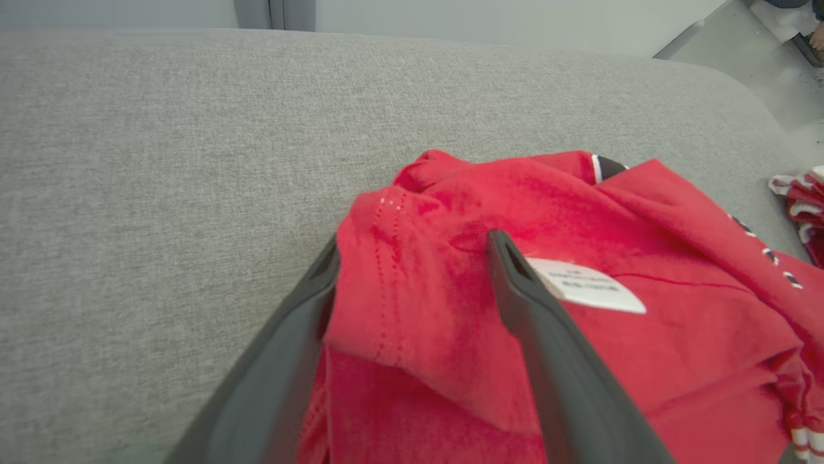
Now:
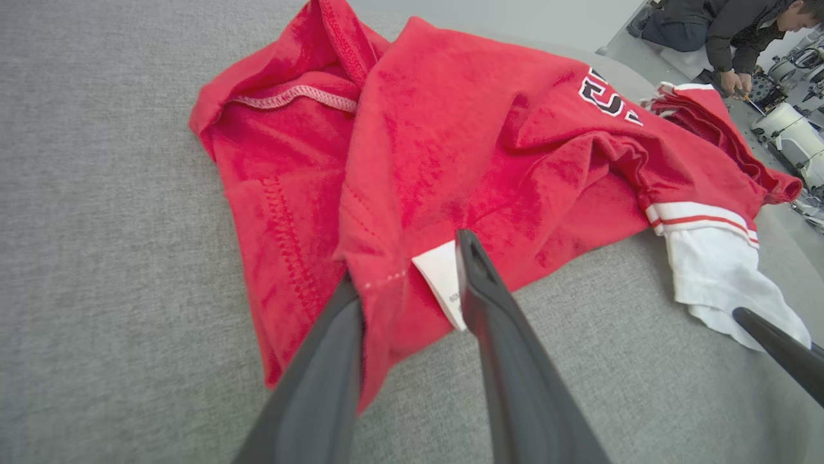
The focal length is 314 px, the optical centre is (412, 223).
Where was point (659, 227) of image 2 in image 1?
[805, 452]
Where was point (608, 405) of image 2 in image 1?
out of view
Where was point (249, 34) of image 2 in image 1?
[310, 185]
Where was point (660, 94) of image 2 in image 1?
[807, 183]
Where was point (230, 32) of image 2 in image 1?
[284, 186]
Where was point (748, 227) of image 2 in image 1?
out of view
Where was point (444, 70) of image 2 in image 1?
[611, 337]
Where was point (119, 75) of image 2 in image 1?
[143, 332]
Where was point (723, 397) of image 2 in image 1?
out of view
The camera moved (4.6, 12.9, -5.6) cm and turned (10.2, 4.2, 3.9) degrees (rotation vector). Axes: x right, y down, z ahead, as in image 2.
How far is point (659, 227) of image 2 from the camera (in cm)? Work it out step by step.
Match in image 1: (805, 452)
Lens distortion: too large to triangulate
Depth by eye ≈ 19.3 cm
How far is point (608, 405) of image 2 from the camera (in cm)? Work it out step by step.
Match in image 1: out of view, so can't triangulate
Depth by eye ≈ 14.3 cm
